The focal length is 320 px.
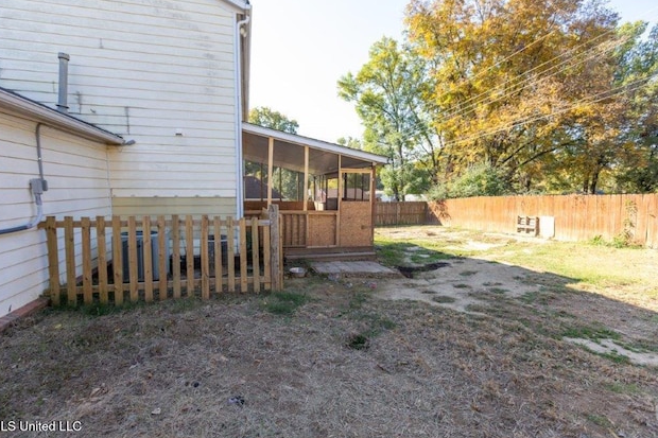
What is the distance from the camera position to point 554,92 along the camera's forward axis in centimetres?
1694

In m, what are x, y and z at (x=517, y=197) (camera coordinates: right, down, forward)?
(8.78, -0.98, 15.22)

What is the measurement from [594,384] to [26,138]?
248 inches

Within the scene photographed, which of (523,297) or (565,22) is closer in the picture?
(523,297)

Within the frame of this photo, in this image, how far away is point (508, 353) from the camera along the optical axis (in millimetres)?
3219

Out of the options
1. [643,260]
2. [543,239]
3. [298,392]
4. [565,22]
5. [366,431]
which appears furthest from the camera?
[565,22]

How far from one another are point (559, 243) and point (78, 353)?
46.7 feet

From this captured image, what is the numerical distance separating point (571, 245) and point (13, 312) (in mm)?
14350

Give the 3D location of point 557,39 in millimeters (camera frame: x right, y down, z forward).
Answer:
(13298, -10430, 19058)

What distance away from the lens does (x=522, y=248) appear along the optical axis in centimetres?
1114

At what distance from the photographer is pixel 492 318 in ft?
14.0

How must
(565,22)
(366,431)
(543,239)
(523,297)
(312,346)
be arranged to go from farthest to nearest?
1. (565,22)
2. (543,239)
3. (523,297)
4. (312,346)
5. (366,431)

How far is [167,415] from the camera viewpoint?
2.11m

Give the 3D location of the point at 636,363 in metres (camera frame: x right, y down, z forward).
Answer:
(3.01, 1.42, 3.20)

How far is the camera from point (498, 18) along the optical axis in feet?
63.8

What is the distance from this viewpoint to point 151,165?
19.9 feet

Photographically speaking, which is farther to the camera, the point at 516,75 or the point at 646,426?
the point at 516,75

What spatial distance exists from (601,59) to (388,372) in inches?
894

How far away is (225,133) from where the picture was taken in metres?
6.43

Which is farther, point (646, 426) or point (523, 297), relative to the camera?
point (523, 297)

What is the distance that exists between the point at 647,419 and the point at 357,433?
6.83ft

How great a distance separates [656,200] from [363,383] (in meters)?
12.2

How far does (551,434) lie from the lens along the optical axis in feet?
6.92
